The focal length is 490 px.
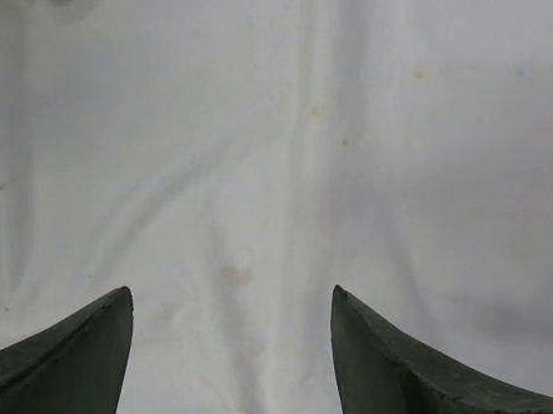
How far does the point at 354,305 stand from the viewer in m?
0.125

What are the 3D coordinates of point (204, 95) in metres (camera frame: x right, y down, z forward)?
(-0.038, -0.058, 0.259)

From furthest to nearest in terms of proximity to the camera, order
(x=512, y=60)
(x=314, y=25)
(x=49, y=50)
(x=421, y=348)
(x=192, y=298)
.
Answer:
(x=49, y=50) > (x=192, y=298) > (x=314, y=25) > (x=512, y=60) > (x=421, y=348)

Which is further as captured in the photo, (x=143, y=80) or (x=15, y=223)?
(x=15, y=223)

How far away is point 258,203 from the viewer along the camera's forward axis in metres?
0.251

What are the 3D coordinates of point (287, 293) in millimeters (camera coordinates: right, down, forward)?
(5, 44, 247)

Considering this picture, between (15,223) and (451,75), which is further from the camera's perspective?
(15,223)

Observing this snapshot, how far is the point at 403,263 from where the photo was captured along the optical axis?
0.758ft

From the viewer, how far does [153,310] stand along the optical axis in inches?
10.62

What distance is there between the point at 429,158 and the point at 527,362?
0.099 meters

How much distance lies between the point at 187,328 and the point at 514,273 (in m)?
0.164

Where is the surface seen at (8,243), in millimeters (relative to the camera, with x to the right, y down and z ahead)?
(-170, 23, 300)

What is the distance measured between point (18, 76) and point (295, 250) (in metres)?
0.201

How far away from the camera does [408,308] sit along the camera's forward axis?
230 millimetres

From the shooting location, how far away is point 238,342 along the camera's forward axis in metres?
0.255

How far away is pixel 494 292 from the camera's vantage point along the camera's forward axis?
8.65 inches

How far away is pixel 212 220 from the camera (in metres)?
0.258

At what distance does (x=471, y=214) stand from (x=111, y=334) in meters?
0.165

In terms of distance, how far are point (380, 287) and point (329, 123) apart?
0.268 feet

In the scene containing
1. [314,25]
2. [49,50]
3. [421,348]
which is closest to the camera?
[421,348]

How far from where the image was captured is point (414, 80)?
229mm

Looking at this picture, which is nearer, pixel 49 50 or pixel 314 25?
pixel 314 25

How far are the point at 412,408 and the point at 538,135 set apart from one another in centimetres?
17.7
